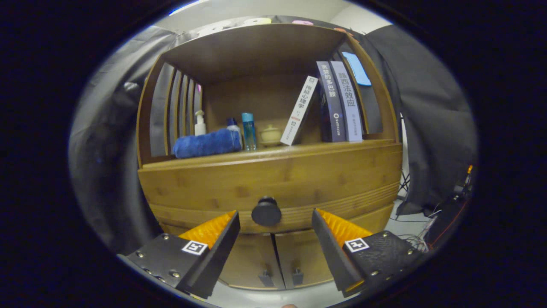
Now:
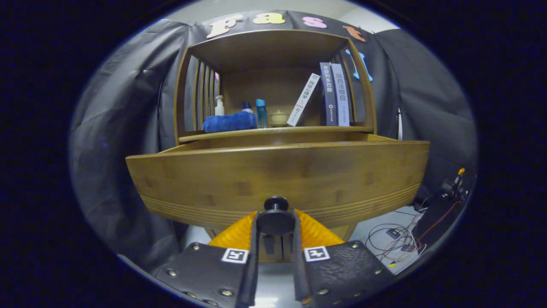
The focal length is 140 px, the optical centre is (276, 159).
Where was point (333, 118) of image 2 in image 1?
[340, 131]
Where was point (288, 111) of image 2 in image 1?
[282, 126]
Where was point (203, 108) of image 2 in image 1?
[178, 127]
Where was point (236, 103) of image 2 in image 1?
[220, 120]
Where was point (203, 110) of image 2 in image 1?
[177, 128]
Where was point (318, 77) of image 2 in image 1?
[315, 80]
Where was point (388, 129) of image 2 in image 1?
hidden
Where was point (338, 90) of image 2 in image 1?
[344, 93]
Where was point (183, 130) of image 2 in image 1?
[148, 155]
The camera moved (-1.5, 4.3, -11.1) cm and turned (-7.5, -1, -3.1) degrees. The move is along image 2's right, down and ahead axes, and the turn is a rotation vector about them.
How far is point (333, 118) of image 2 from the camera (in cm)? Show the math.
Match in image 1: (340, 131)
Lens distortion: too large to triangulate
Depth ≈ 40.3 cm
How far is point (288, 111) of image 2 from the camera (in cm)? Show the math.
Match in image 1: (282, 126)
Lens distortion: too large to triangulate
Depth ≈ 62.7 cm
